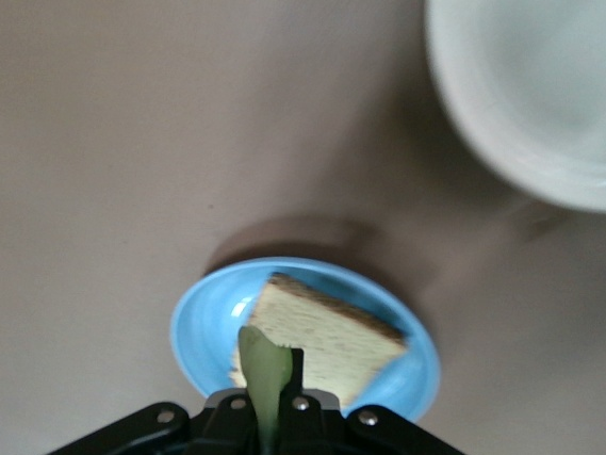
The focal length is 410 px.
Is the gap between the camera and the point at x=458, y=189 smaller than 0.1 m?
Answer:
No
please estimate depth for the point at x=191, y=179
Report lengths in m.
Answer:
About 0.266 m
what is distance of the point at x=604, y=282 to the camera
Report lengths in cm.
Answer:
About 24.5 cm
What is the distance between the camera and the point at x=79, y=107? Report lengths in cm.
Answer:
About 25.4 cm
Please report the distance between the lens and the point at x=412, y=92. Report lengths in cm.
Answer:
About 20.8 cm
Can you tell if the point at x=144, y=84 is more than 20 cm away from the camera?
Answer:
Yes
